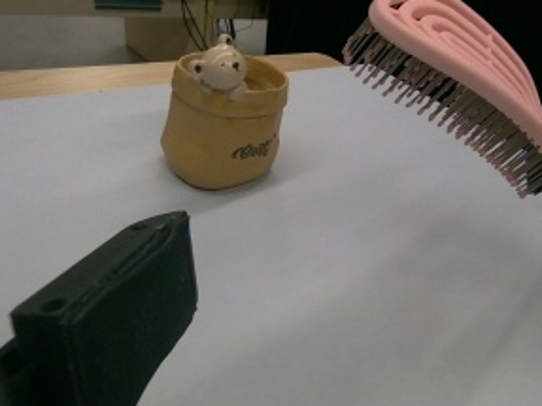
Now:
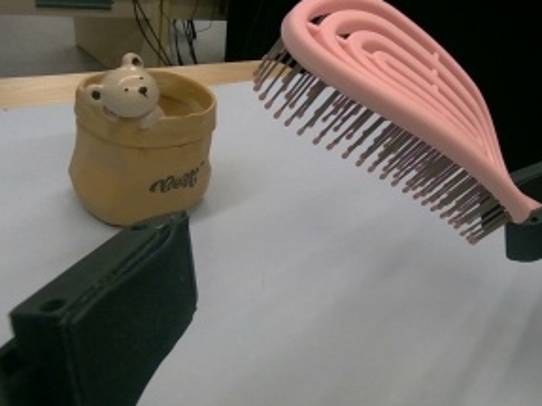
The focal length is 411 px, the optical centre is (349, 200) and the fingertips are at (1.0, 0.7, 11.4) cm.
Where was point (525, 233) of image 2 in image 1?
out of view
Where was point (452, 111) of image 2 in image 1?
[505, 82]
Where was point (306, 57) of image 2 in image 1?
[393, 33]
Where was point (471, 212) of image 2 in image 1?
[519, 167]
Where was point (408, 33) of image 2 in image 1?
[468, 17]
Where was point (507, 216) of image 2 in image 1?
out of view
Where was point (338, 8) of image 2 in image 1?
out of view
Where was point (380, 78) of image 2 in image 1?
[449, 50]
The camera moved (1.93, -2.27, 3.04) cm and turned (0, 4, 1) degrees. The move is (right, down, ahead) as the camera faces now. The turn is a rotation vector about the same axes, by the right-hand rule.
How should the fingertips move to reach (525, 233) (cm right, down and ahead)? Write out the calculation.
Match in image 1: out of view, so can't triangulate
Estimated depth ≈ 17.6 cm
Right of the camera = (x - centre x) · depth / focal length = (525 - 349) · 17.6 / 411 = 7.5 cm
Down from the camera = (y - centre y) · depth / focal length = (233 - 200) · 17.6 / 411 = 1.4 cm
From the fingertips = (right, down, depth) - fingertips = (7.5, 1.4, 17.6) - (1.0, 0.7, 11.4) = (6.5, 0.7, 6.2) cm
Between the fingers? no
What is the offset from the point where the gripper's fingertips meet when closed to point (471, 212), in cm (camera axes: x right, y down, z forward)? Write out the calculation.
Match in image 1: (519, 167)
Lens distortion: small
With the camera's turn undone = (519, 167) rotated by (0, -4, -1) degrees = (486, 165)
Shift in y = 165 - 212 = -47 px
Pixels from centre = 165 - 200 = -35 px
Depth = (focal length · move down - pixels from centre · move ahead) / shift = (411 · (-2.27) - (-35) · 3.04) / (-47) = (-932.97 - (-106.4)) / (-47) = -826.57 / (-47) = 17.6 cm
Right of the camera = (x - centre x) · depth / focal length = (471 - 349) · 17.6 / 411 = 5.2 cm
Down from the camera = (y - centre y) · depth / focal length = (212 - 200) · 17.6 / 411 = 0.5 cm
From the fingertips = (right, down, depth) - fingertips = (5.2, 0.5, 17.6) - (1.0, 0.7, 11.4) = (4.2, -0.2, 6.2) cm
Between the fingers? no
